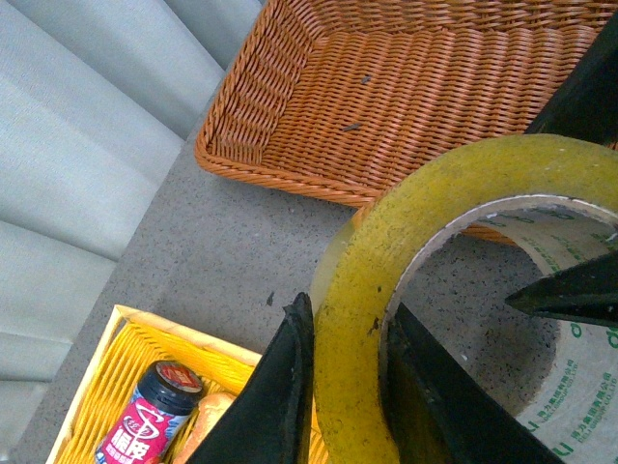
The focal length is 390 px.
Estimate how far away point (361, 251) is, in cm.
8.6
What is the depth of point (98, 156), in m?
0.391
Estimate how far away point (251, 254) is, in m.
0.359
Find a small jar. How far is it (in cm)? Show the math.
Pixel: (168, 391)
Opposite edges: (127, 406), (173, 435)
Span in the image = √((173 - 127)² + (435 - 406)²) = 54 px
Actual span ≈ 4.0 cm
Distance from the camera = focal length · actual span / span in the image = 390 · 4.0 / 54 = 28.9 cm
